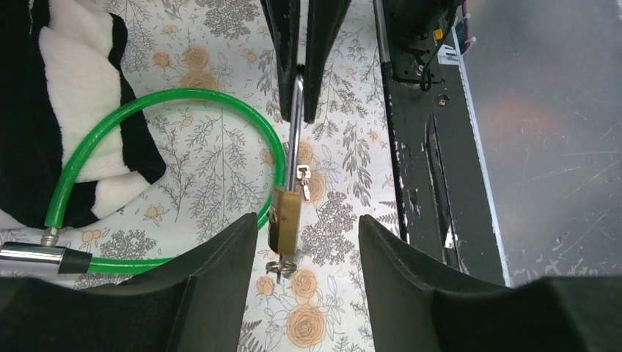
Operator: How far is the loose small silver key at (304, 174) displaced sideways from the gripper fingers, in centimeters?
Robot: left 0.8
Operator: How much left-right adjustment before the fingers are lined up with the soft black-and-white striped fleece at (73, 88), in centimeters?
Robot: left 21.6
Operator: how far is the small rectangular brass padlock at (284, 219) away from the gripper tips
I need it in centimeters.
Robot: 2.3
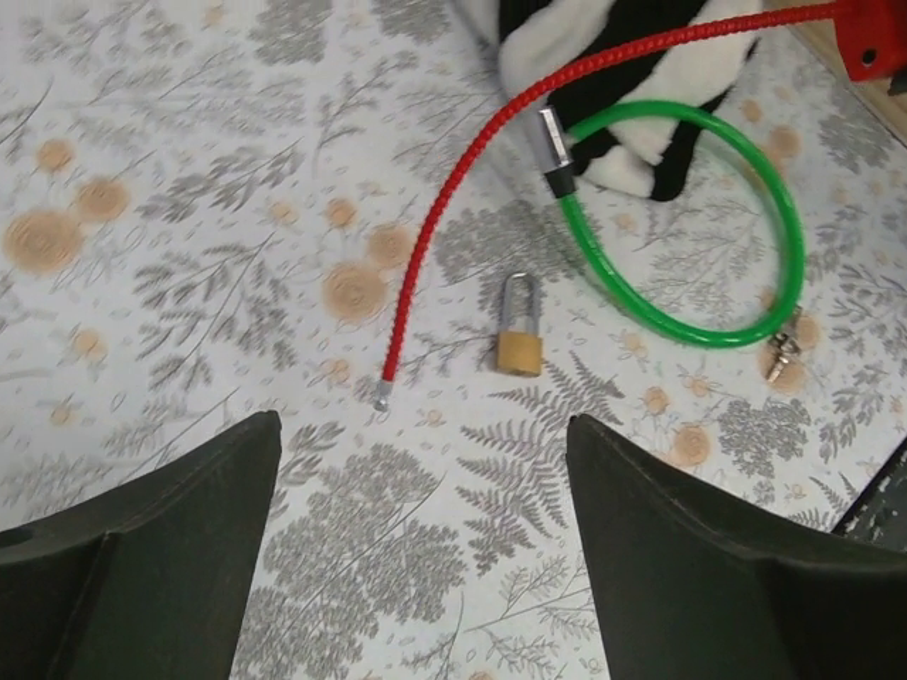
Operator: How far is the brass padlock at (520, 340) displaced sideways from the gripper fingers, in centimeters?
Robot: right 5.9
